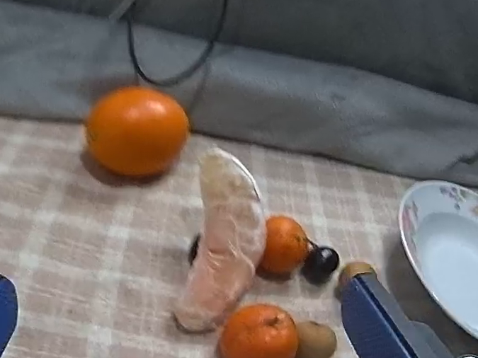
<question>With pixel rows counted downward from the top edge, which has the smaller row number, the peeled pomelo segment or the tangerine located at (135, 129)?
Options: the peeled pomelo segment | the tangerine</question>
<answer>the tangerine</answer>
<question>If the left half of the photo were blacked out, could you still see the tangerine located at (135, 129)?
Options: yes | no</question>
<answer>no</answer>
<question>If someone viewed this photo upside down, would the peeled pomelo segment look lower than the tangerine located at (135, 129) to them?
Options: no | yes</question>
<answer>no</answer>
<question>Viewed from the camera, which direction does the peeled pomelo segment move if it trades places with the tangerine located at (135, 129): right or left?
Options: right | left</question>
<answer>left</answer>
